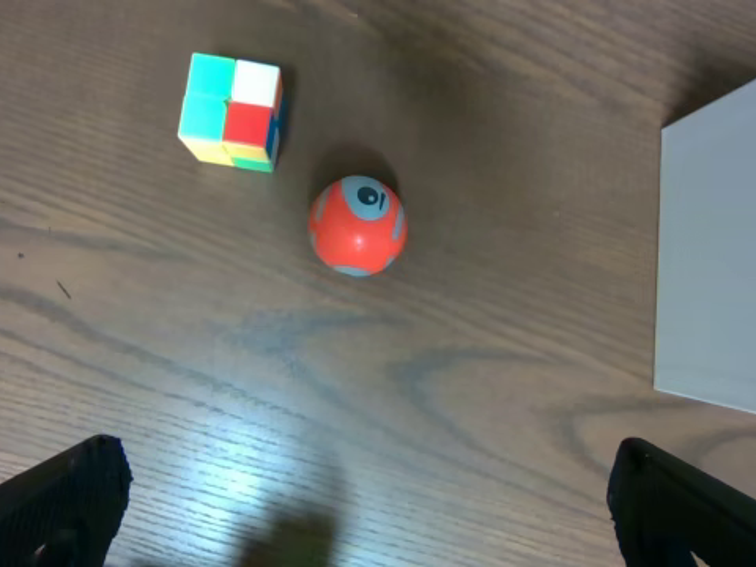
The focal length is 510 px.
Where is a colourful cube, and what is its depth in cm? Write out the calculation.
Pixel: (229, 123)
Opposite edges: (224, 163), (242, 59)
Apparent span = sqrt((242 - 224)^2 + (163 - 59)^2) = 106 px
Actual span ≈ 6.1 cm
Distance from the camera = focal length * actual span / apparent span = 510 * 6.1 / 106 = 29.3 cm
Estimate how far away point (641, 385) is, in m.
0.35
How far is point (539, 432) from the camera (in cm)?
34.3
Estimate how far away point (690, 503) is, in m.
0.07
